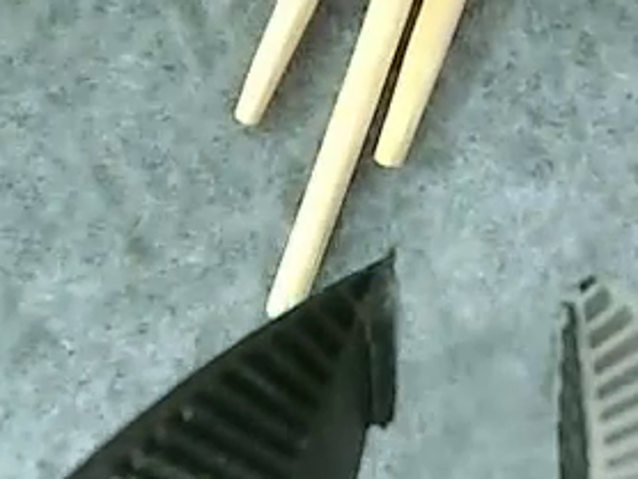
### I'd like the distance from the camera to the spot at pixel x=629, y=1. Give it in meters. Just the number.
0.14

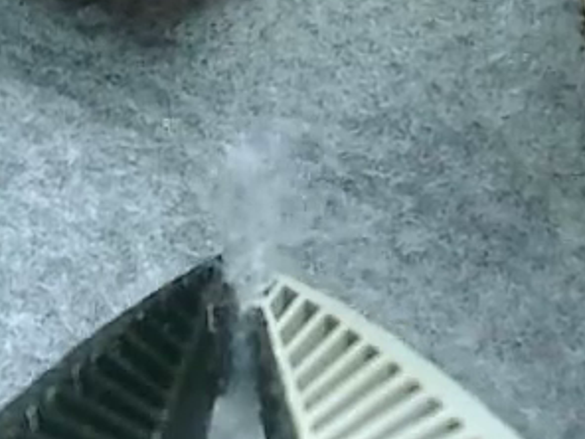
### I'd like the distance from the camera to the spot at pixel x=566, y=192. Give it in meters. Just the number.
0.19

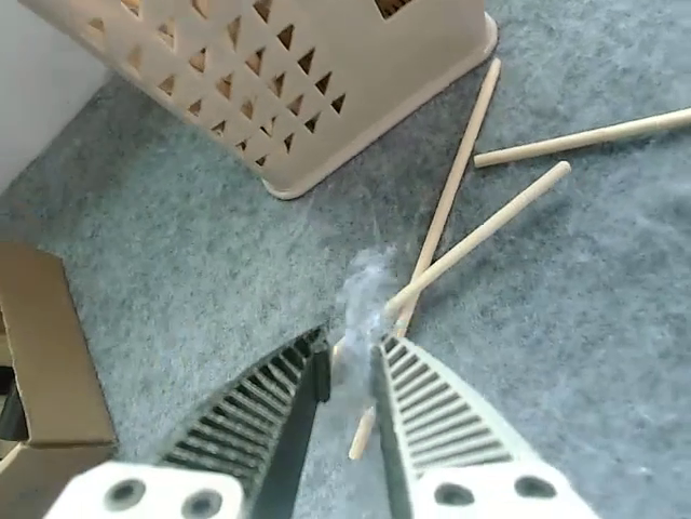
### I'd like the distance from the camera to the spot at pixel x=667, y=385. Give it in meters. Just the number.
0.17

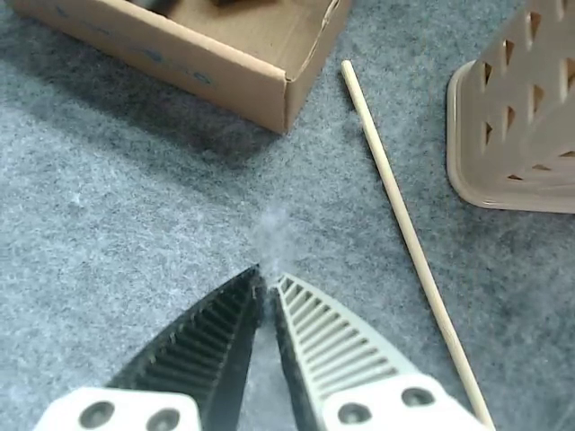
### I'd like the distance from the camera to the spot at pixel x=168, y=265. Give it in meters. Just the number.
0.18

